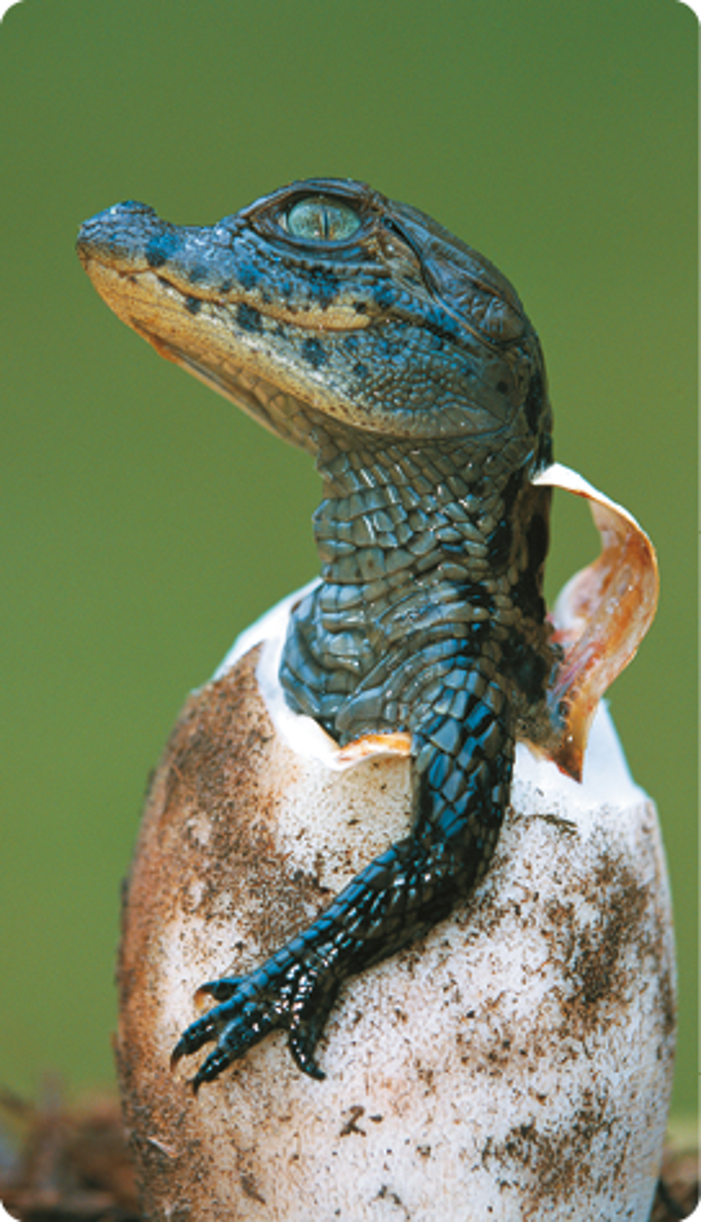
How far should the jaws open to grab the broken shell piece seen at (599,617)?
Roughly 0.8 centimetres.
distance from camera to the broken shell piece seen at (599,617)?
The camera is 14.3 centimetres from the broken shell piece seen at (599,617).
